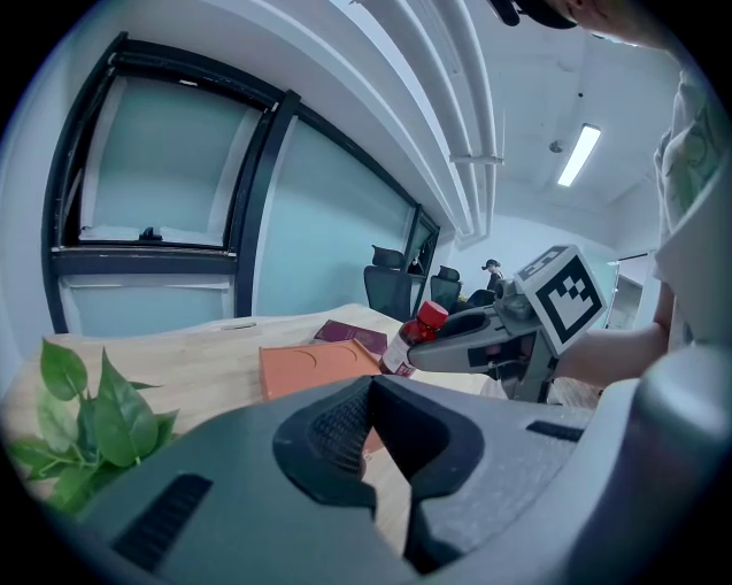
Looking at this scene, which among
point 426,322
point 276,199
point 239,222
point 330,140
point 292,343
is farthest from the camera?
point 330,140

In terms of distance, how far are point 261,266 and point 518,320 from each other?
106.1 cm

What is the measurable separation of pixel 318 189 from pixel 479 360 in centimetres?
118.5

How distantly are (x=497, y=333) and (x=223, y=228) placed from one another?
1.112 meters

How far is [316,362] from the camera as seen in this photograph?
0.352 metres

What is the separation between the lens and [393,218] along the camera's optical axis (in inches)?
67.08

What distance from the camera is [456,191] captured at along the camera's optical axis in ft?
5.410

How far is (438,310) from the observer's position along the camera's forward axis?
0.175 meters

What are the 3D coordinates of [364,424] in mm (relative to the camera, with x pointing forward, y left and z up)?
(91, 1, -81)

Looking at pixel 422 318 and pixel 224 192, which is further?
pixel 224 192

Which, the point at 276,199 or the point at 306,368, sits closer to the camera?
the point at 306,368

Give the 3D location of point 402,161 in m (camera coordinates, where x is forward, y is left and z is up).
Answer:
(1.100, -0.272, 0.978)

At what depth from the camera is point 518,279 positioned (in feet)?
0.450

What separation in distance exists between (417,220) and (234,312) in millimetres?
2006

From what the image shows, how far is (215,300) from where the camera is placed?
723 mm

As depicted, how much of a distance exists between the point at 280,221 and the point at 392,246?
1.227 metres

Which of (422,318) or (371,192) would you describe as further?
(371,192)

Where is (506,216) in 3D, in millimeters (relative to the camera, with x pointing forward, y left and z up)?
(2674, -2723, 1481)

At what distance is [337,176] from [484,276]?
10.425ft

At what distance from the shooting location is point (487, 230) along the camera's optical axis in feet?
8.671

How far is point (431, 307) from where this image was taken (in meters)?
0.179

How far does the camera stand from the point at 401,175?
4.324 ft

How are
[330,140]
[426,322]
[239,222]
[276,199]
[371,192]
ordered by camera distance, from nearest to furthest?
[426,322], [239,222], [276,199], [330,140], [371,192]
